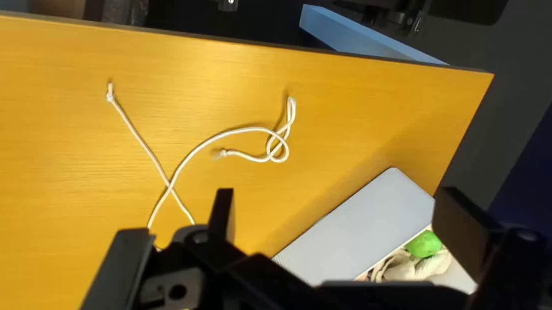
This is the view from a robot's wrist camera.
Operator: Is the camera closer to the spot at (174, 305) than to the spot at (365, 150)?
Robot: yes
Operator: Find the depth of the spot at (56, 75). Reply in plain English.
Robot: About 469 mm.
Operator: Range to the spot at (406, 8)? Reply in plain English.
Robot: It's 536 mm away.
Operator: How far is the spot at (59, 20) from where the picture was taken? Reply in plain English.
Robot: I'd estimate 449 mm.
